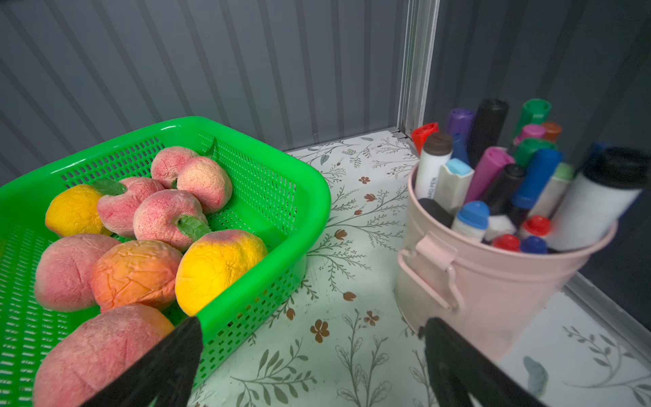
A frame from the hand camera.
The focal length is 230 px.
Estimate the distance that separates the spot at x=417, y=61 and the green basket located at x=282, y=197. -> That's roughly 38.0 centimeters.
what is distance of the green basket located at x=282, y=197 to the camera -> Around 24.6 centimeters.
Which would the camera see as farther away: the spot at x=420, y=220 or the spot at x=208, y=380? -> The spot at x=208, y=380 lies farther out.
Give me the range from the camera to the spot at x=180, y=125. -> The depth is 37.1 centimeters.
